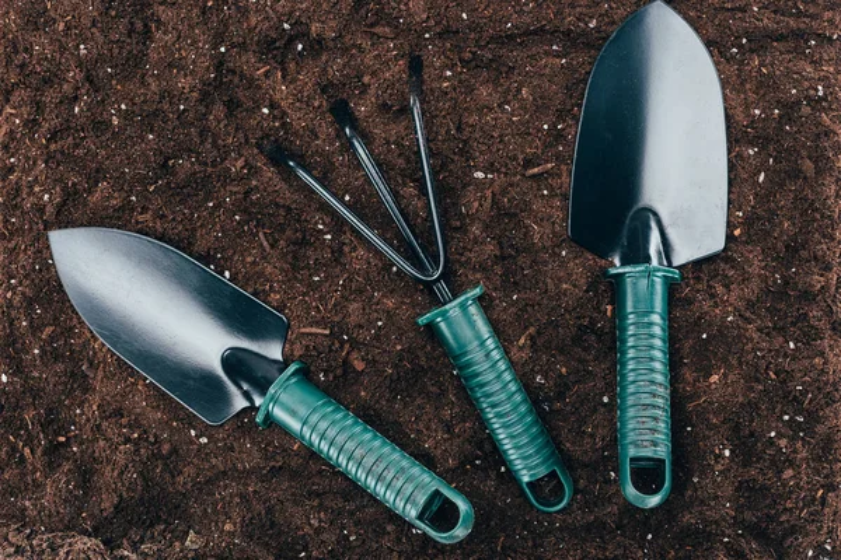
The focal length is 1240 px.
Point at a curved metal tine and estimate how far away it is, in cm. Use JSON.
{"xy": [424, 156], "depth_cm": 62.1}
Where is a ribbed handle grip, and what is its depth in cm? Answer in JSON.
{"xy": [644, 382], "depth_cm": 59.2}
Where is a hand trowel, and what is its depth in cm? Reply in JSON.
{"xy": [234, 363], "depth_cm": 62.4}
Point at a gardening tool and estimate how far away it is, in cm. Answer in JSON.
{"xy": [454, 317], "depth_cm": 59.7}
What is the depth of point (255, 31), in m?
0.646
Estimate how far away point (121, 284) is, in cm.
63.2
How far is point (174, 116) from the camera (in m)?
0.645
